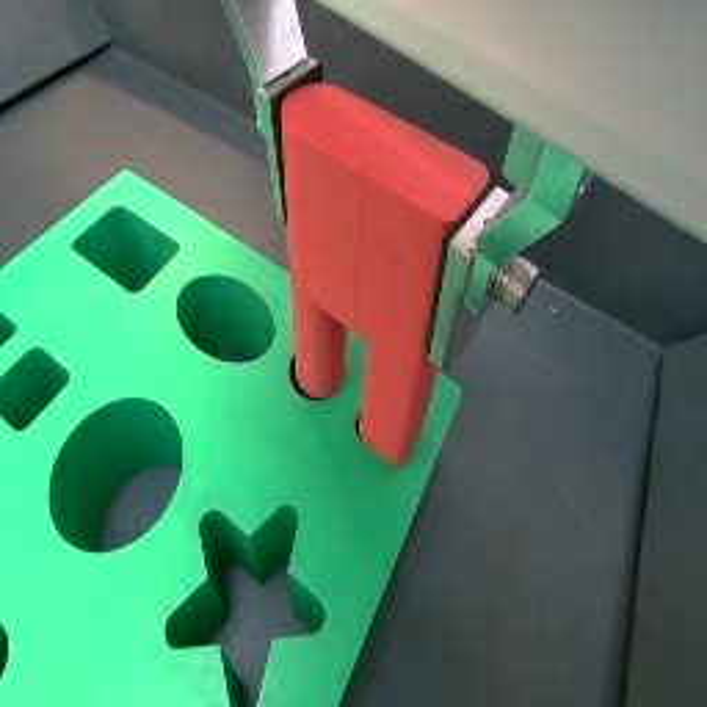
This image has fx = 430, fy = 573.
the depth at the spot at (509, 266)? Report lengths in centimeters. About 11.0 cm.
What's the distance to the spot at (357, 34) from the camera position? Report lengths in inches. About 11.9 in.
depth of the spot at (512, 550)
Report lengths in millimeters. About 224 mm.
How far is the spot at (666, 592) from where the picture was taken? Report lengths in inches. About 8.0 in.
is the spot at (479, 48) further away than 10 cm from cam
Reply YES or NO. NO.
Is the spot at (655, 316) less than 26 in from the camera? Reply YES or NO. YES.
